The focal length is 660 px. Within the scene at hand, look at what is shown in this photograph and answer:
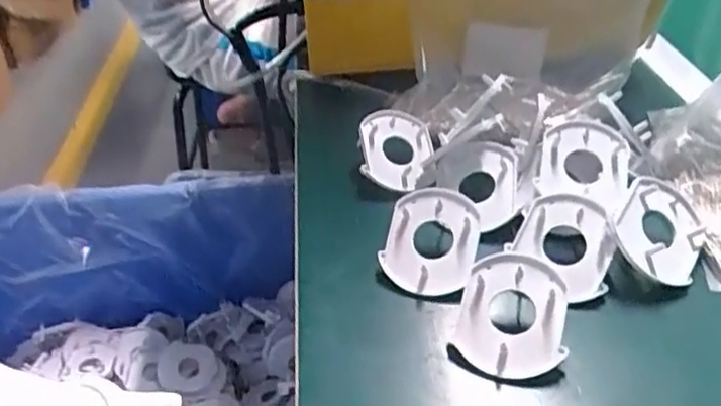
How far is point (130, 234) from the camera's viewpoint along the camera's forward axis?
78.5 cm

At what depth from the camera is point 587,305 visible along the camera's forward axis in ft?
1.316

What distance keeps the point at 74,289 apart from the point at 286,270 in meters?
0.259

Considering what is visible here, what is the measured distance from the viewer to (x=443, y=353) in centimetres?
38.3

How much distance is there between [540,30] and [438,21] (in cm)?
12.2

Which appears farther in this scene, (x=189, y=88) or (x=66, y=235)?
(x=189, y=88)

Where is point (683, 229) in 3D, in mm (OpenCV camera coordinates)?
(208, 17, 427)

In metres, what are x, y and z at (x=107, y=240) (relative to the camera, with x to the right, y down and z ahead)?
(-0.302, 0.045, 0.791)

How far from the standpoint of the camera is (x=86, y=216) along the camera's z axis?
2.554ft

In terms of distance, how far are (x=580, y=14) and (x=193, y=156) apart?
1220 mm

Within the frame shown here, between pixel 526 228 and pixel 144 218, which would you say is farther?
pixel 144 218

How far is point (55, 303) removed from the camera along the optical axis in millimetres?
822

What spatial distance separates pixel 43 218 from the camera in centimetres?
76.6

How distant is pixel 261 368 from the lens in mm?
853

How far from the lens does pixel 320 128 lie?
0.709 m

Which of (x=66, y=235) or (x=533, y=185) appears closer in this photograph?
(x=533, y=185)

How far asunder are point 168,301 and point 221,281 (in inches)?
2.90

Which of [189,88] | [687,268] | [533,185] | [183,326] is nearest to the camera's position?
[687,268]

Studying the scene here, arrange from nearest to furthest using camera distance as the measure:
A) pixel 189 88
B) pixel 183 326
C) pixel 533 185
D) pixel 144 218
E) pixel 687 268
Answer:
pixel 687 268
pixel 533 185
pixel 144 218
pixel 183 326
pixel 189 88

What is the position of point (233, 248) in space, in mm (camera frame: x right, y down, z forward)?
(-156, 57, 817)

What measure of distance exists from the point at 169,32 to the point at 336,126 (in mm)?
682

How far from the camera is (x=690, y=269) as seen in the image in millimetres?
417

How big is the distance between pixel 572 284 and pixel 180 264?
0.533m
